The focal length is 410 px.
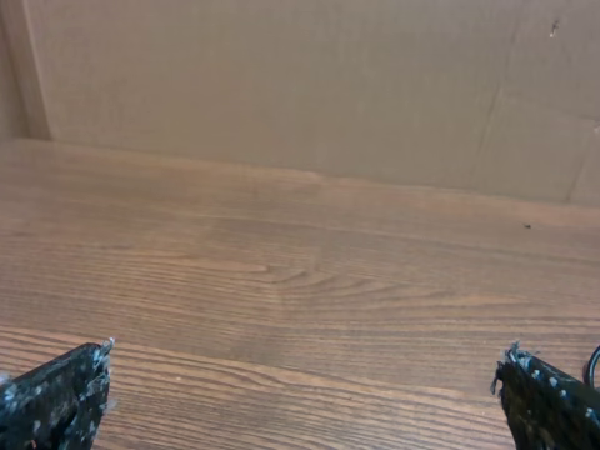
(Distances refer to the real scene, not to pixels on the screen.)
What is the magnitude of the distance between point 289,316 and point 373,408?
10.6 centimetres

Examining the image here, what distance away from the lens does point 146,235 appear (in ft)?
1.482

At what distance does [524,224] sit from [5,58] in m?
0.821

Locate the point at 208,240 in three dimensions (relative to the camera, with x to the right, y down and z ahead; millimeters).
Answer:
(-100, 17, 449)

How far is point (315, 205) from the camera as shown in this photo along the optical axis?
21.07 inches

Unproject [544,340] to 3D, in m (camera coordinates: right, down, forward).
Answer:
(0.212, 0.100, 0.343)

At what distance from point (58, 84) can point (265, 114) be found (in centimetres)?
33.3

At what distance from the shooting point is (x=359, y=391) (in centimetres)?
29.0

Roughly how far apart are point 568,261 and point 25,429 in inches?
20.45

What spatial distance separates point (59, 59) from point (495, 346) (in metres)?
0.698

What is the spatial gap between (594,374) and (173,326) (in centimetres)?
34.1

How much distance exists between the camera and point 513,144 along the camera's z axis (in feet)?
1.871

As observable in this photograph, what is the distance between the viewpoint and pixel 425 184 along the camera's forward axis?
2.027 ft

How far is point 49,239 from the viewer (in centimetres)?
43.4

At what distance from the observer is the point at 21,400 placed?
70 millimetres

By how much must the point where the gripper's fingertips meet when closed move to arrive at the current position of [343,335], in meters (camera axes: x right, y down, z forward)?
(0.034, 0.058, 0.241)

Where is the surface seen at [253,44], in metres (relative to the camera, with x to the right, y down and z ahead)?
(-0.065, -0.251, 0.565)

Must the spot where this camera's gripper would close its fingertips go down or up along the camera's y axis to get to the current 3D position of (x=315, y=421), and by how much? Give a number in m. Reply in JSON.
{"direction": "down", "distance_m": 0.097}

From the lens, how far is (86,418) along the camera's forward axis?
8.7 cm

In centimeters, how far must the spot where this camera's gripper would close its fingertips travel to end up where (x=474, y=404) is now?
24.4

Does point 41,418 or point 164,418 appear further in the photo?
point 164,418

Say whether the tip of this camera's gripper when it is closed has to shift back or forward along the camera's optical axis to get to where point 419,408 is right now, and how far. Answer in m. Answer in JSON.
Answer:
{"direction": "forward", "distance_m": 0.185}

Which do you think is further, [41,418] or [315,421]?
[315,421]

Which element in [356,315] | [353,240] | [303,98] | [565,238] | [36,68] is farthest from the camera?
[36,68]

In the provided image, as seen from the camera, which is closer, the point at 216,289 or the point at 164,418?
the point at 164,418

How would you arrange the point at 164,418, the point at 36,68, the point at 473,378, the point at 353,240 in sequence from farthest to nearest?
1. the point at 36,68
2. the point at 353,240
3. the point at 473,378
4. the point at 164,418

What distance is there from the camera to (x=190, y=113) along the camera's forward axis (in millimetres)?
626
